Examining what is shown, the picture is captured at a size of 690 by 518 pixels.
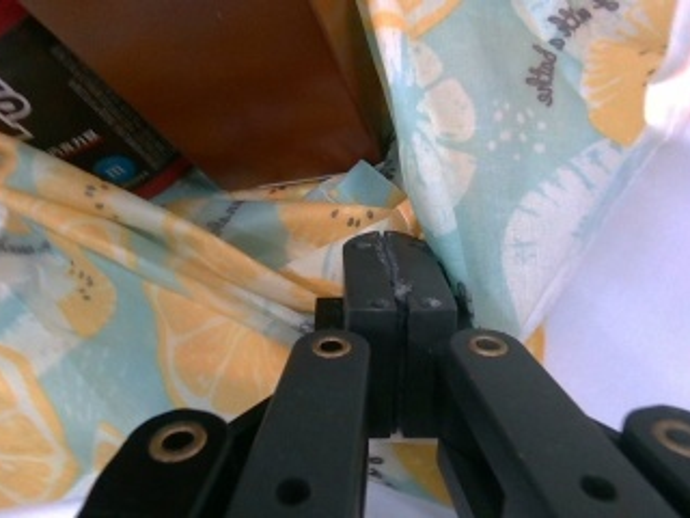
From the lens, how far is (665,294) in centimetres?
9.8

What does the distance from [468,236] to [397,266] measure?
0.047 ft

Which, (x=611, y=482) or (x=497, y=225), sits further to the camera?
(x=497, y=225)

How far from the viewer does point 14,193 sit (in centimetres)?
11.9

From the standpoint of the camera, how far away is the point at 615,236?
107 mm

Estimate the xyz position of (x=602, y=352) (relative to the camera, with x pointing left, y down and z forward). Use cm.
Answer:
(-5.4, 2.0, 9.7)

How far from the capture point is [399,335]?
0.253 feet

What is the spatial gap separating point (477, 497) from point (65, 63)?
4.68 inches

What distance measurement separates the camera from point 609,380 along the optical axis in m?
0.095

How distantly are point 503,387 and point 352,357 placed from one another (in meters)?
0.021

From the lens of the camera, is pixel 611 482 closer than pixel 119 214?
Yes

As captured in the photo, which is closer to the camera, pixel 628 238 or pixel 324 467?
pixel 324 467

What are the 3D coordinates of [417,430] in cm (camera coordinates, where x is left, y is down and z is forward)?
(-1.3, 3.0, 8.1)

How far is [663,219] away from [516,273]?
0.167 feet

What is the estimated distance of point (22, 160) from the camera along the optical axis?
0.385 feet

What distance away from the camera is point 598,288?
102mm

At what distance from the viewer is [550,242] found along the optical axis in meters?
0.079
